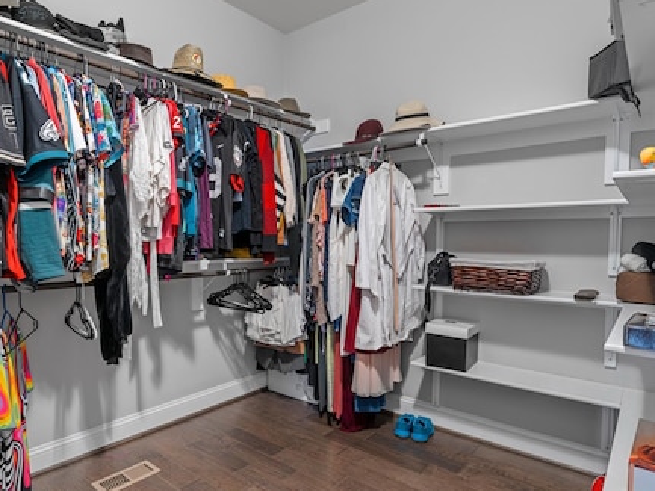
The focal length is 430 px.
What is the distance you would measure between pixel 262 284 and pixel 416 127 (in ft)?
4.60

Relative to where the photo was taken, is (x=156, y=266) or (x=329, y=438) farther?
(x=329, y=438)

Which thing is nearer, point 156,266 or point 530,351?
point 156,266

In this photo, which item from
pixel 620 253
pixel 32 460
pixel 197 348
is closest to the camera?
pixel 32 460

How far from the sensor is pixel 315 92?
3482 millimetres

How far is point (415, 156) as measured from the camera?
294 cm

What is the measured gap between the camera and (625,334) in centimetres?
118

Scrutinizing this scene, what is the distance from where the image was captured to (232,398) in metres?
3.03

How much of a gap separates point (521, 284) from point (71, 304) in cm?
235

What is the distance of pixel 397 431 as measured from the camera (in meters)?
2.66

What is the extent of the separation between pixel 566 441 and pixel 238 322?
2091 mm

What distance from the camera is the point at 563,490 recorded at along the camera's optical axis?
2.20 m

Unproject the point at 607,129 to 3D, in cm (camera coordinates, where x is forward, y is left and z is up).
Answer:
(238, -137, 58)

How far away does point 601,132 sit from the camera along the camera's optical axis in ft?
7.91

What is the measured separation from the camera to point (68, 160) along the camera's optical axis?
5.14 ft

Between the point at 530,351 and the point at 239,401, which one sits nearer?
the point at 530,351

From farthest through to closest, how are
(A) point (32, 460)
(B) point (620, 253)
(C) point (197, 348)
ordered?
1. (C) point (197, 348)
2. (B) point (620, 253)
3. (A) point (32, 460)

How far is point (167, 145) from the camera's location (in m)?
1.93

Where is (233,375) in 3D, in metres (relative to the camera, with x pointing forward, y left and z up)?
(3.09, 0.71, -0.97)

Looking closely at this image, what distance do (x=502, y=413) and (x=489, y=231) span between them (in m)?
1.07

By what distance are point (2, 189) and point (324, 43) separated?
269 cm

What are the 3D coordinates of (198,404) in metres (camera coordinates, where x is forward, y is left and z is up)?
(2.79, 0.89, -1.09)

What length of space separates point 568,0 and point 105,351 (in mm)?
3019
